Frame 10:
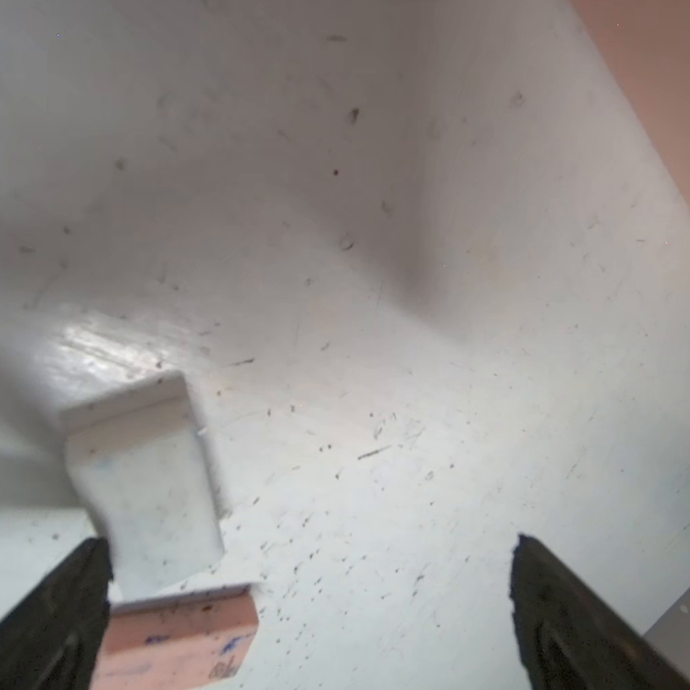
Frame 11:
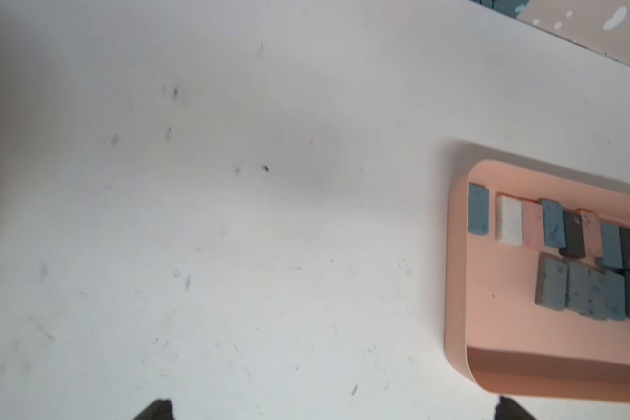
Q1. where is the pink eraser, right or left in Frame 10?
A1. left

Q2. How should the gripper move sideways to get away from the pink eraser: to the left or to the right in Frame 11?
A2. left

